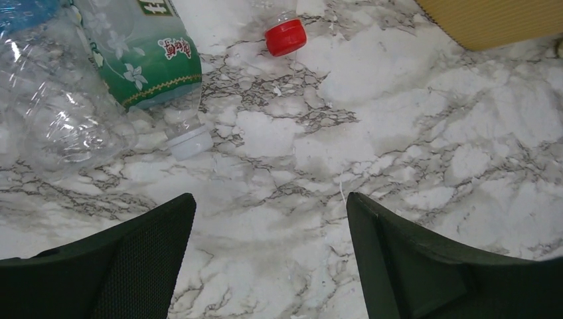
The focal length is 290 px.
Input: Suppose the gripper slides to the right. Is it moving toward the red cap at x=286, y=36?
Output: Yes.
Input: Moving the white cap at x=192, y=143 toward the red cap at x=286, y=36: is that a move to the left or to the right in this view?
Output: Right.
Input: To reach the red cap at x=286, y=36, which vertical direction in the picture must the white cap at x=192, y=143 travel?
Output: Up.
